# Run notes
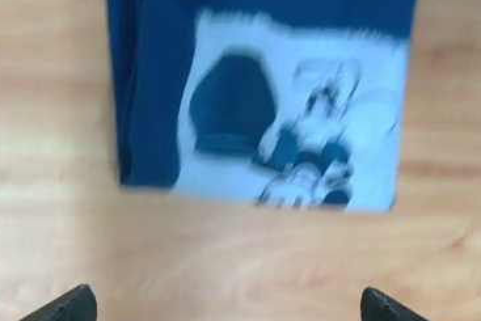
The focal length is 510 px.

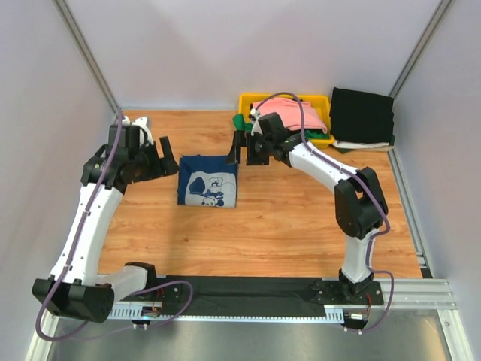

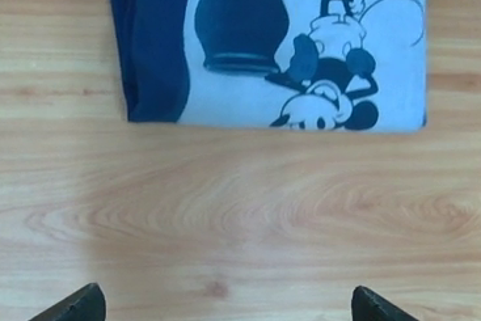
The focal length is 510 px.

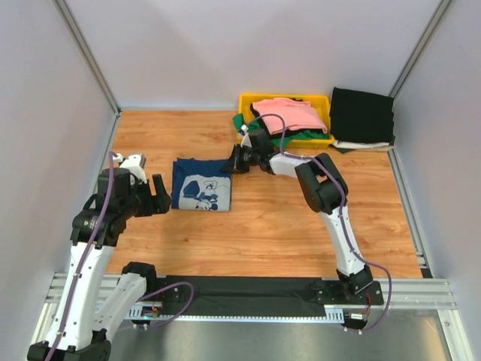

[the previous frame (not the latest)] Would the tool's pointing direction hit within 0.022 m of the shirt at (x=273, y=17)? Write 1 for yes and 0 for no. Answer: 0
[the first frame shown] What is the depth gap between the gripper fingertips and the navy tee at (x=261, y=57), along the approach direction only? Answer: 0.222 m.
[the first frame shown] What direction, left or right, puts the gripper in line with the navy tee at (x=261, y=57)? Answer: Right.
